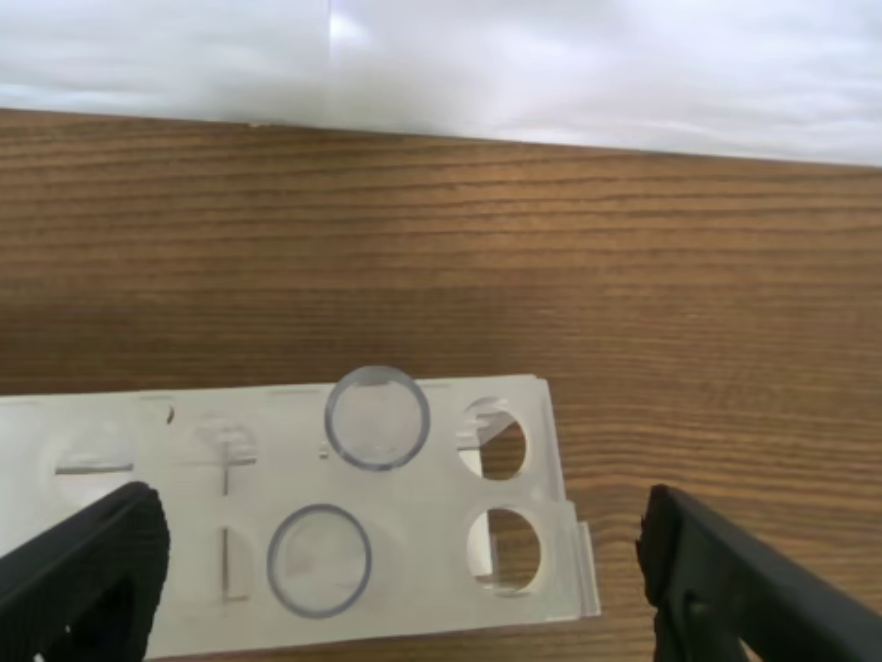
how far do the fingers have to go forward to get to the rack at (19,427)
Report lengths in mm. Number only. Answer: 30
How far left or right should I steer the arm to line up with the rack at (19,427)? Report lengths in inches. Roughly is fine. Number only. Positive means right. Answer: -3
